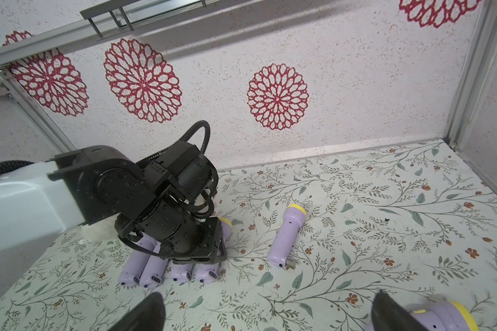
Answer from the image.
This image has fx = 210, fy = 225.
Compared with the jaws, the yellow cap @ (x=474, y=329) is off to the right.
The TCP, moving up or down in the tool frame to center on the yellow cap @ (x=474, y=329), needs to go 16.5cm down.
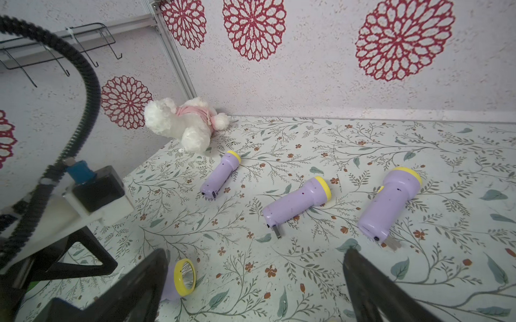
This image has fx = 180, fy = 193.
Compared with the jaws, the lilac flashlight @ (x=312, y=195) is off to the right.
